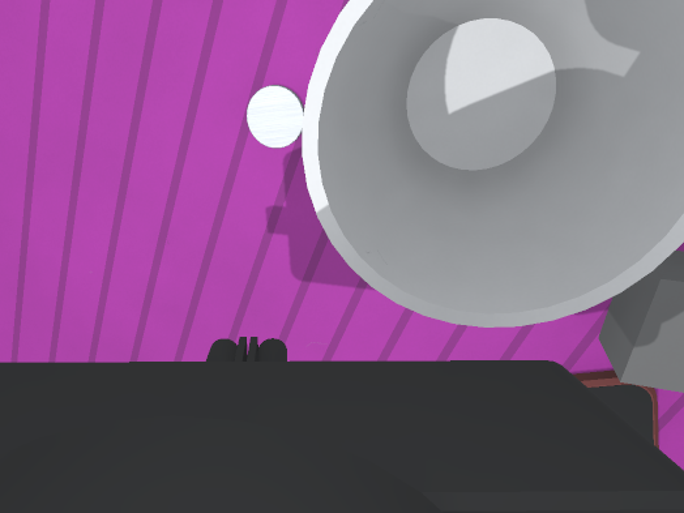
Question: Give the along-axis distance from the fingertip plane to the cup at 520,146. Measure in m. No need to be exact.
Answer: 0.04 m or so.

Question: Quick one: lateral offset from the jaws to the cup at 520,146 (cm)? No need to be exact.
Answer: Estimate: 8 cm to the right.

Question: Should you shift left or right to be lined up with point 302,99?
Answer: Looks like right.

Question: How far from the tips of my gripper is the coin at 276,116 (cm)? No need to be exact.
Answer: That's about 9 cm.

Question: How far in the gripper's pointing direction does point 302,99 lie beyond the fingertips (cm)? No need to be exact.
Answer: Roughly 6 cm.

